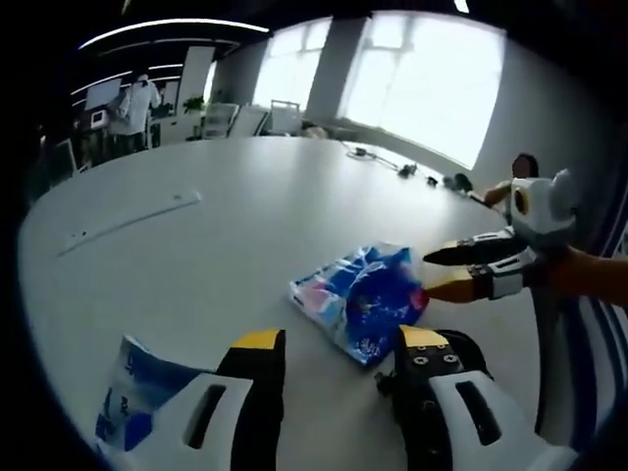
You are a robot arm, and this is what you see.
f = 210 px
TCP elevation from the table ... 2 inches
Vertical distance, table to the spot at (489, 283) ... 3 inches
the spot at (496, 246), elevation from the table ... 4 inches
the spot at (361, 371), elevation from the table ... 0 inches
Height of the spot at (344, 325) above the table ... 1 inch
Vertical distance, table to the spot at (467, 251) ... 3 inches
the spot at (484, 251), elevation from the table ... 3 inches
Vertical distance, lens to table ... 6 inches
